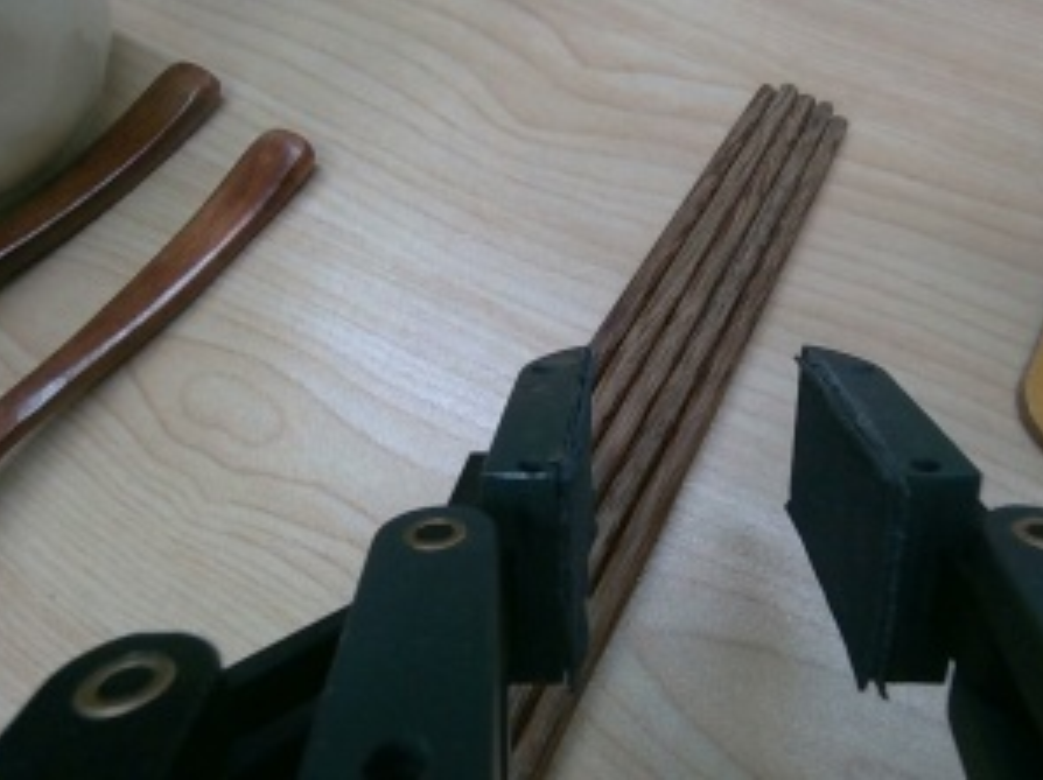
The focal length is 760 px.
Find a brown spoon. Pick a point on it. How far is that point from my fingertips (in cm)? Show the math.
Where the fingertips would meet: pixel (690, 404), depth ~ 11.2 cm
Brown spoon: pixel (176, 103), depth ~ 18.7 cm
Ahead = object depth - fingertip depth = 18.7 - 11.2 = 7.5 cm
Right of the fingertips ~ -12.2 cm
Down from the fingertips ~ -7.0 cm
Straight-line distance = sqrt(ahead**2 + right**2 + down**2) = sqrt(7.5**2 + (-12.2)**2 + (-7.0)**2) = 15.9 cm
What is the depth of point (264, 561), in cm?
14.0
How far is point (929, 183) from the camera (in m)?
0.176
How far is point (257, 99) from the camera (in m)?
0.196
